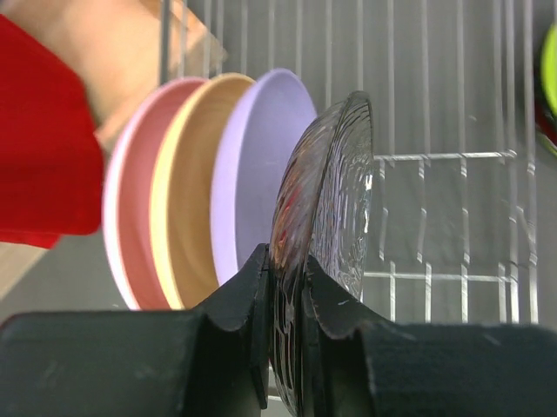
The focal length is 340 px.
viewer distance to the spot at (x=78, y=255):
0.428 m
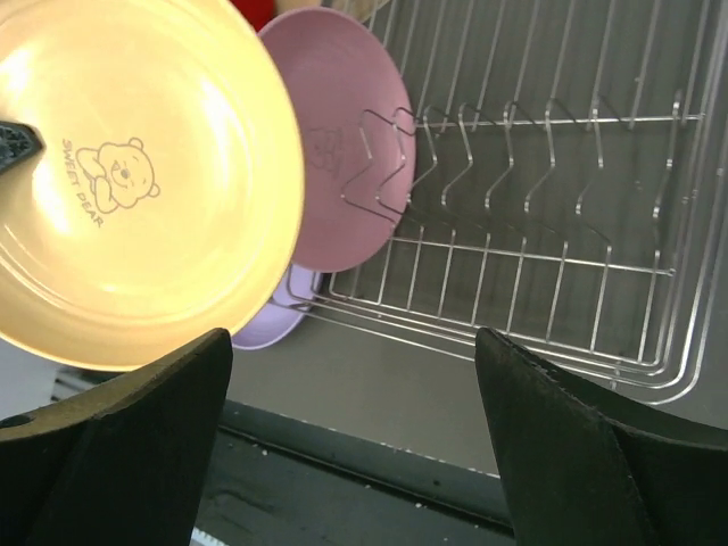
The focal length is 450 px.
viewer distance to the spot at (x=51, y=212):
0.231 m
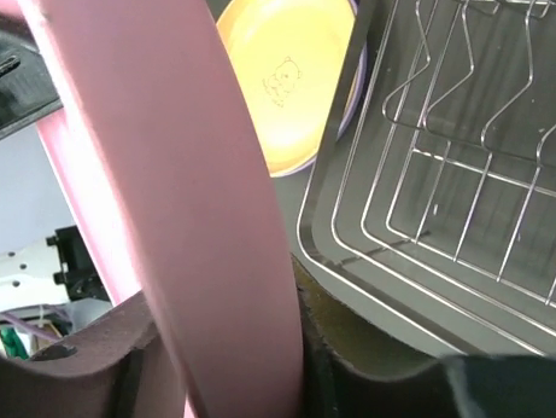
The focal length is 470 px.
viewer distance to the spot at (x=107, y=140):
0.068 m
